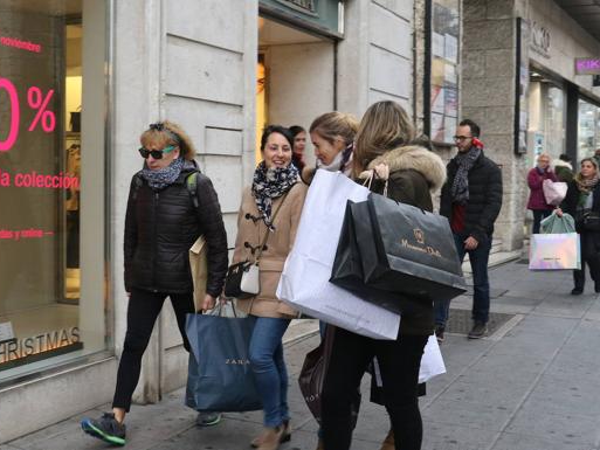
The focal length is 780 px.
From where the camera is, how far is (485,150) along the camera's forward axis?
1451 centimetres

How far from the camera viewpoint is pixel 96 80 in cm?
509

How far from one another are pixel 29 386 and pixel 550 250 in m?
6.51

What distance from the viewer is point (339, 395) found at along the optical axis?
3262 millimetres

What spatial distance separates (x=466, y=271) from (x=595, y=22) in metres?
11.3

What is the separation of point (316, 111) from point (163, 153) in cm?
422

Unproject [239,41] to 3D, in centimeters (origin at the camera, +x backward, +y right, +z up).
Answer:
(-601, -47, 142)

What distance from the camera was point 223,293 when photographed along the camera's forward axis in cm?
431

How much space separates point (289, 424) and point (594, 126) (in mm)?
22522

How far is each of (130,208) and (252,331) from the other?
0.99m

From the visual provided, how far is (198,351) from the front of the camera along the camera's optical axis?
4124 mm

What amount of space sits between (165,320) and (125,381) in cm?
95

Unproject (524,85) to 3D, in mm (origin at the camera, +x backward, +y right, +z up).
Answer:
(-14634, 4251, 2635)

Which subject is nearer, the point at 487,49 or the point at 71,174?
the point at 71,174

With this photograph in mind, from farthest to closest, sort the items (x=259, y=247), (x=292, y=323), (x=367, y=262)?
(x=292, y=323), (x=259, y=247), (x=367, y=262)

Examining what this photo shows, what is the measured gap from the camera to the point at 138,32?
5.13 m

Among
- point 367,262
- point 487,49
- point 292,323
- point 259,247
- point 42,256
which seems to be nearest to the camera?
point 367,262

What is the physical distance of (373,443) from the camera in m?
4.41

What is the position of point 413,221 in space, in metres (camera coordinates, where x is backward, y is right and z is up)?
(-3.05, 0.45, 0.01)

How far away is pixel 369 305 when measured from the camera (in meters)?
3.04

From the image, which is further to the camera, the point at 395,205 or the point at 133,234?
the point at 133,234

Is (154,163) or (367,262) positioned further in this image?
(154,163)

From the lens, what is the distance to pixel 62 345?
499cm
